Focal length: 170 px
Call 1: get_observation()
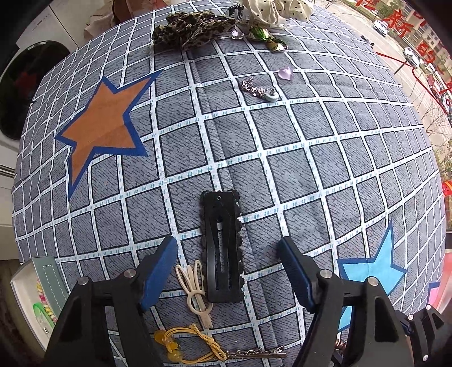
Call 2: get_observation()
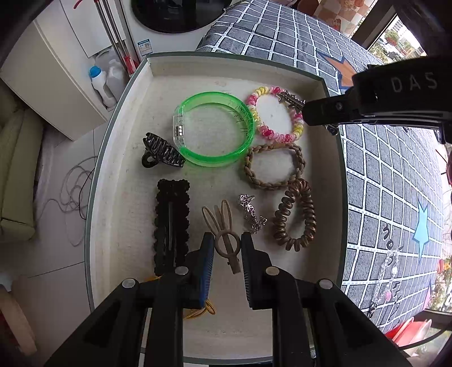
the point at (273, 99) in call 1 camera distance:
5.4 in
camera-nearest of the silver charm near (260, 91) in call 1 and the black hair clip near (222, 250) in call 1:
The black hair clip
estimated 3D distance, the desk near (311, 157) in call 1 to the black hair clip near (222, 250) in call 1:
4.0 in
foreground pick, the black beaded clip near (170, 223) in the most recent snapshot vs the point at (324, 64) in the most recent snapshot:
The black beaded clip near (170, 223) in the most recent snapshot
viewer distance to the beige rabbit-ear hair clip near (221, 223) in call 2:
5.3 in
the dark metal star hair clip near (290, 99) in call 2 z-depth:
5.1 in
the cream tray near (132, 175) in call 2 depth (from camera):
5.8 in
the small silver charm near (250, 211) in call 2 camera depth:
5.8 in
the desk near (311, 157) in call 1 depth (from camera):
5.2 in
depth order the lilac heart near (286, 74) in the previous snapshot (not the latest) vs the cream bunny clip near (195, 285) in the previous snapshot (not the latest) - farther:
The lilac heart
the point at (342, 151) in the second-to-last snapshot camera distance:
5.3 in
